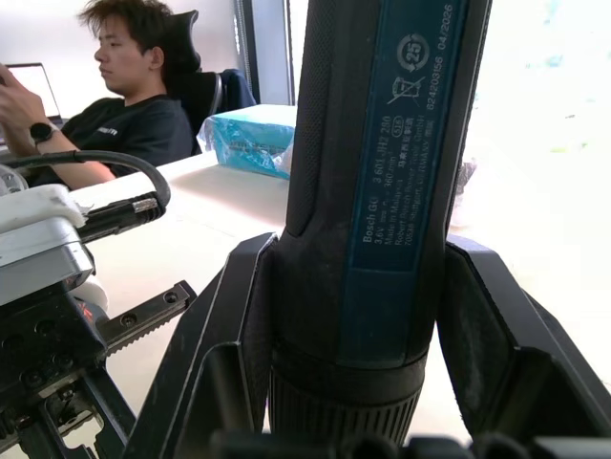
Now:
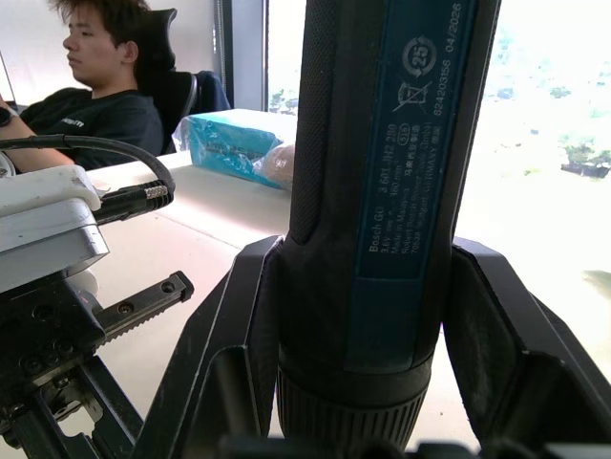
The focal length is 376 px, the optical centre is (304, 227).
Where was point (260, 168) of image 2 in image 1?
[280, 164]
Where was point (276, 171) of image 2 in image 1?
hidden
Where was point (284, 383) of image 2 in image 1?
on the gripper
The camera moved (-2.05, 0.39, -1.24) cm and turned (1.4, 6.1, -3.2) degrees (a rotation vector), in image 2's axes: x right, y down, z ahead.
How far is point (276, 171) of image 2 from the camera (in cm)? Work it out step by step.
In image 1: hidden, so can't triangulate
Depth: about 51.6 cm
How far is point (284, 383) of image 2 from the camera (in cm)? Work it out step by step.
In image 1: it moves with the camera, so can't triangulate
Depth: about 9.0 cm
